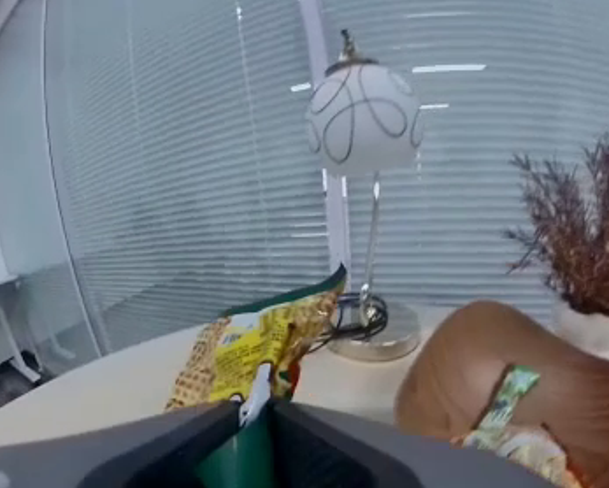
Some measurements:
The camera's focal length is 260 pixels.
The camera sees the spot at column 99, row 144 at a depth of 705 millimetres.
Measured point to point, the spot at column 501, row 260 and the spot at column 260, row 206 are 530 millimetres apart.
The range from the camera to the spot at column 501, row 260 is 498 millimetres.
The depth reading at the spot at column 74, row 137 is 730 millimetres.
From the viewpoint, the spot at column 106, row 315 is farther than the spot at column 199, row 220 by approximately 200 millimetres.
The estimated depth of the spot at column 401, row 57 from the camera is 473 millimetres.
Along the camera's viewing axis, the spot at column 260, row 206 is 614 millimetres out.
